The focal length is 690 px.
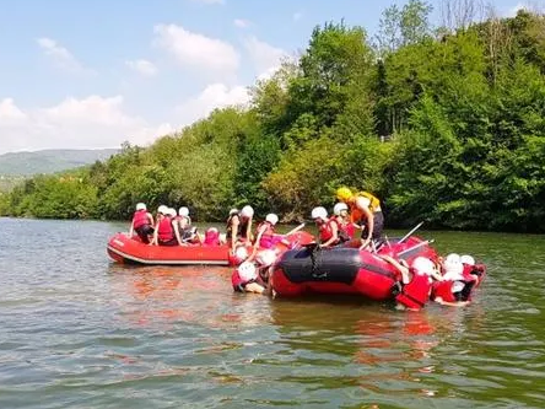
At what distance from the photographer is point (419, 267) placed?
1105cm

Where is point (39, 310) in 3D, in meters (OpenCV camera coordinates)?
(-3.86, 1.75, 11.41)

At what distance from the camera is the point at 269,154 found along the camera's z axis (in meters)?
58.8

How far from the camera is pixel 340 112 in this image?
195ft

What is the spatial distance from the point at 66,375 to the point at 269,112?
64692 mm

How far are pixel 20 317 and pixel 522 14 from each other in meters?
54.3

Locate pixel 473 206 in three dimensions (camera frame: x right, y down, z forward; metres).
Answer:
(10.07, 0.12, 35.28)

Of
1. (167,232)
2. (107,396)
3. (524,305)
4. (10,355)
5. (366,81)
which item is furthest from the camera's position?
(366,81)

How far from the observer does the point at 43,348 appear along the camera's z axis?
8476 millimetres

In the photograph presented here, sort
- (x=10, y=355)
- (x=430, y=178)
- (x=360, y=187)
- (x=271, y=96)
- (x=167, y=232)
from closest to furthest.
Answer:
(x=10, y=355)
(x=167, y=232)
(x=430, y=178)
(x=360, y=187)
(x=271, y=96)

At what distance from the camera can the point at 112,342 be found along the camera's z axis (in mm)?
8817

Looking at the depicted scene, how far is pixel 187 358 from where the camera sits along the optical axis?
26.0 ft

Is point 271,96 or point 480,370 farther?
point 271,96

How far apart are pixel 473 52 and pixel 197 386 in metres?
49.7

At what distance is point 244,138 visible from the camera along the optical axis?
242ft

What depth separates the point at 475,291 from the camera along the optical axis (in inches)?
520

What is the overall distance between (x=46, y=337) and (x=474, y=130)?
31.2m

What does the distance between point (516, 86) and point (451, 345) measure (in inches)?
1198

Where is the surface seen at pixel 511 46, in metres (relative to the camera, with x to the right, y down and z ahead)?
(18.30, -12.16, 53.82)

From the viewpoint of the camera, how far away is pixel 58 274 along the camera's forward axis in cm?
1742

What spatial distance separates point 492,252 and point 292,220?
30353 mm

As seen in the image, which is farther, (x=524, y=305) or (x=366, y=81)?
(x=366, y=81)

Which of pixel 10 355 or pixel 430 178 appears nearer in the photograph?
pixel 10 355
